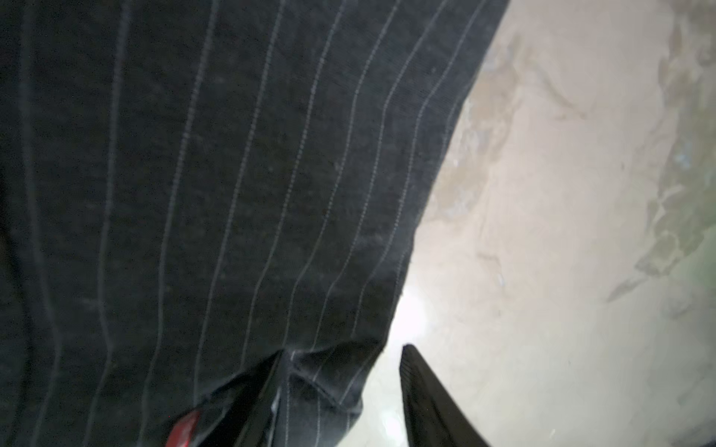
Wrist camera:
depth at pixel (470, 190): 12.1 cm
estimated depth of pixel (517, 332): 16.3 cm
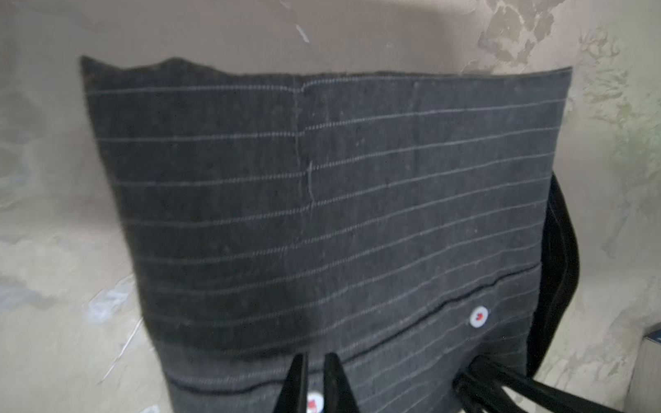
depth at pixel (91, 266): 12.6 cm
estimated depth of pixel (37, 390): 12.6 cm
